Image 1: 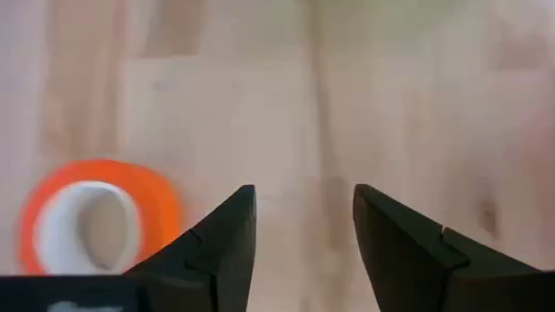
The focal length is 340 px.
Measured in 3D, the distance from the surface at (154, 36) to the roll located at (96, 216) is 0.094 m.
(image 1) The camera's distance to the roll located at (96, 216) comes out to 0.165 m.
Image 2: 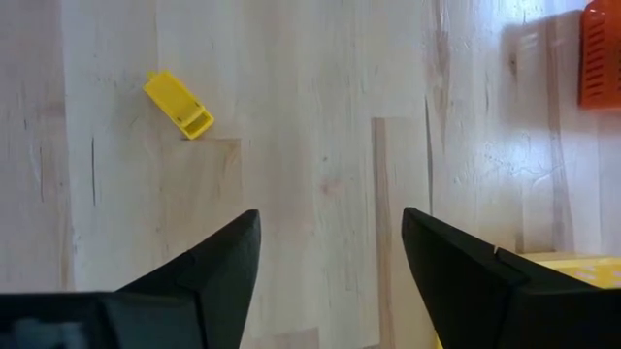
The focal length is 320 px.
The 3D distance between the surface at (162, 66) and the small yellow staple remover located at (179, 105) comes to 0.035 m.
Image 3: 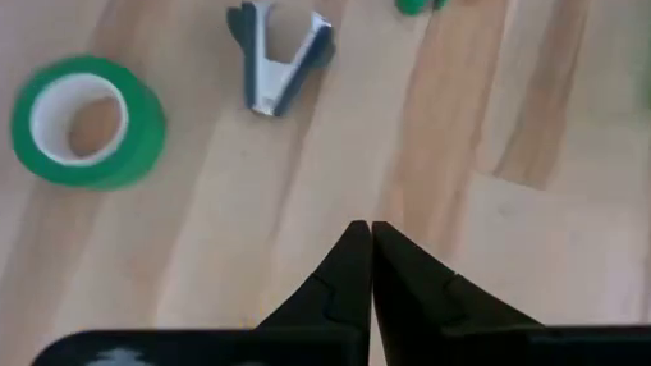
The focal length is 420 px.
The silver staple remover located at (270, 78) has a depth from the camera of 0.204 m.
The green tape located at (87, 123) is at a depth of 0.213 m.
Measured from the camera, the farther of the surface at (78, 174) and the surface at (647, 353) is the surface at (78, 174).
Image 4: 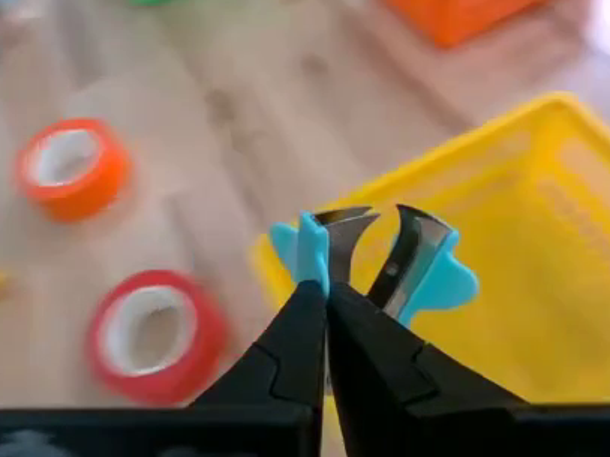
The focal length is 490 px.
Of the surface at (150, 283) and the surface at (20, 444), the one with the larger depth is the surface at (150, 283).
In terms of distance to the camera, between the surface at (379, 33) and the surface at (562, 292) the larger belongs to the surface at (379, 33).
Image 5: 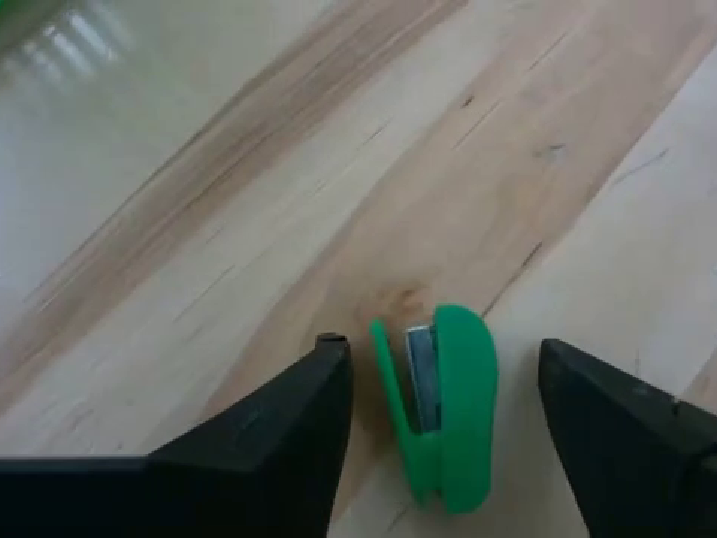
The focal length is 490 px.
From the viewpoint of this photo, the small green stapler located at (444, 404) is 0.100 m away.
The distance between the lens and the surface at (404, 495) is 0.111 m.
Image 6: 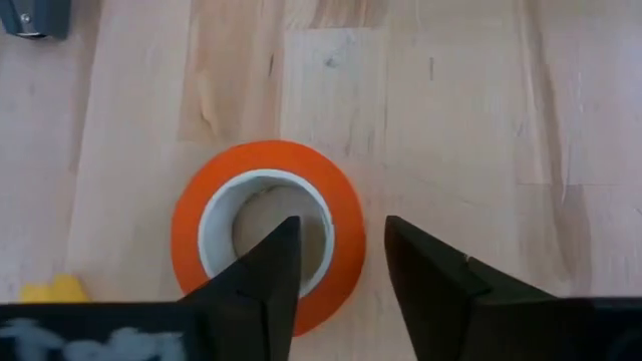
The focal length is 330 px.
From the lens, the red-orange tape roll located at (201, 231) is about 0.094 m away.
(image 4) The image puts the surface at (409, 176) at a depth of 0.212 m.
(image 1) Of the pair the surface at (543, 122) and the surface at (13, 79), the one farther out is the surface at (13, 79).
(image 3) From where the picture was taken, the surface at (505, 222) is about 0.208 m away.
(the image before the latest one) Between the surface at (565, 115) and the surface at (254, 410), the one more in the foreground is the surface at (254, 410).
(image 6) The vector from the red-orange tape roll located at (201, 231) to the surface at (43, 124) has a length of 0.099 m.
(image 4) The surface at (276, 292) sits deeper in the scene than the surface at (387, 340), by 0.115 m.
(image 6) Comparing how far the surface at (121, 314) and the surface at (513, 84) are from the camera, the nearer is the surface at (121, 314).
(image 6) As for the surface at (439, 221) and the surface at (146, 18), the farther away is the surface at (146, 18).
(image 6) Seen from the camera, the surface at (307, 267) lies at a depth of 0.110 m.
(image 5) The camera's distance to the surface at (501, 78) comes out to 0.129 m.
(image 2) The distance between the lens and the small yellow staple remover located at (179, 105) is 0.161 m.
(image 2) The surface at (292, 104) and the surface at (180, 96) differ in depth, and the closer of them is the surface at (180, 96).
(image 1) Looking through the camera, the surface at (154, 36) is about 0.177 m away.
